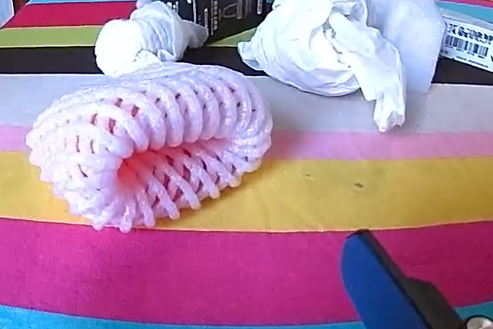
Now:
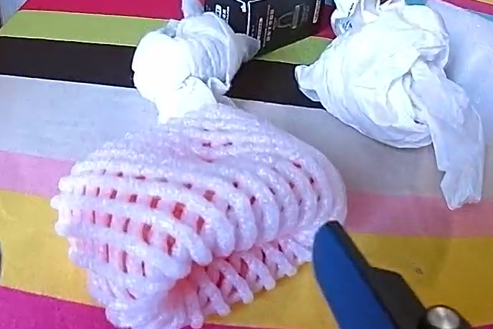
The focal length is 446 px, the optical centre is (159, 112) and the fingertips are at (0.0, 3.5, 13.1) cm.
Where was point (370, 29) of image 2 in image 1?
out of view
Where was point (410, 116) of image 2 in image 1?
[334, 59]
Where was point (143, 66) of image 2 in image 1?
[103, 48]
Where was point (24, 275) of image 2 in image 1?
[3, 208]
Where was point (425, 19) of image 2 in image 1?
out of view
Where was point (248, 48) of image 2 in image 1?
[195, 33]
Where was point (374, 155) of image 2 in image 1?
[311, 104]
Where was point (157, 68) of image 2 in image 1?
[114, 47]
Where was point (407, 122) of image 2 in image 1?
[331, 63]
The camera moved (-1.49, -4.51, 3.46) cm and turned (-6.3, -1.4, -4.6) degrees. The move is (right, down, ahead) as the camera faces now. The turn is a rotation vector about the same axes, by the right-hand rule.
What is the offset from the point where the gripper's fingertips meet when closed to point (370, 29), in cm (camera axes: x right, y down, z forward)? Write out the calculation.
Same point in image 1: out of view, so can't triangulate
Depth by eye: about 19.7 cm
Right of the camera: about 10.3 cm
Down from the camera: about -4.0 cm
Offset = (right, down, depth) - fingertips = (10.3, -4.0, 19.7) - (0.0, 3.5, 13.1) = (10.3, -7.5, 6.6) cm
Is that point where the fingertips would close? no
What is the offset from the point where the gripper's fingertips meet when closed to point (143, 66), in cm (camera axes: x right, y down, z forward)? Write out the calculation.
Same point in image 1: (103, 48)
Lens distortion: small
With the camera's turn undone = (103, 48) rotated by (6.3, 1.4, 4.6) degrees = (120, -7)
Shift in y = -7 - 66 = -73 px
Pixels from centre = -7 - 112 = -119 px
Depth = (focal length * move down - pixels from centre * move ahead) / shift = (446 * (-4.51) - (-119) * 3.46) / (-73) = (-2011.46 - (-411.74)) / (-73) = -1599.72 / (-73) = 21.9 cm
Right of the camera = (x - centre x) * depth / focal length = (143 - 159) * 21.9 / 446 = -0.8 cm
Down from the camera = (y - centre y) * depth / focal length = (66 - 112) * 21.9 / 446 = -2.3 cm
Offset = (right, down, depth) - fingertips = (-0.8, -2.3, 21.9) - (0.0, 3.5, 13.1) = (-0.8, -5.8, 8.8) cm
Is that point where the fingertips would close? no
